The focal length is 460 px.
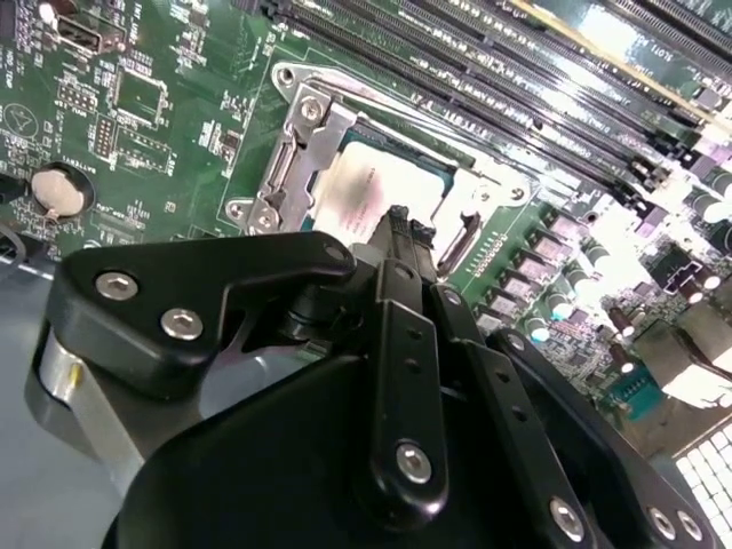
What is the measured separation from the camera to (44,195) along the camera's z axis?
0.177 m

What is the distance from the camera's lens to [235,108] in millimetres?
161

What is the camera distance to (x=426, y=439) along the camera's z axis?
6.7cm

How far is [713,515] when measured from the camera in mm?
173

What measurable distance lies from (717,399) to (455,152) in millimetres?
148

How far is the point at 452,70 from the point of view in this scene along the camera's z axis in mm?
148

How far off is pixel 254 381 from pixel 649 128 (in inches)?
7.22

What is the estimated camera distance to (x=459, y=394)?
93mm

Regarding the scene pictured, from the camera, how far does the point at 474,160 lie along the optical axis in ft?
0.539

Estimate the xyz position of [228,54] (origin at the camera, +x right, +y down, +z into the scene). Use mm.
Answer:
(-46, -73, 151)

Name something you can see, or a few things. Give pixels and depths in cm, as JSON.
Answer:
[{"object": "cpu cover", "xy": [286, 154], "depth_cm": 16.2}]

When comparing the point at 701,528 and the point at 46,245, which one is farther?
the point at 46,245

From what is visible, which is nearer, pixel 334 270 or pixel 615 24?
pixel 334 270

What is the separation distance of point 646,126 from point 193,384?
0.533 feet

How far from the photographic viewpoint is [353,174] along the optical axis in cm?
16.3

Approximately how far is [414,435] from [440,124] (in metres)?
0.120

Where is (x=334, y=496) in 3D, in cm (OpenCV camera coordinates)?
(-0.4, 3.0, 6.1)

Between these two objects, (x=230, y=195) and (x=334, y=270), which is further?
(x=230, y=195)
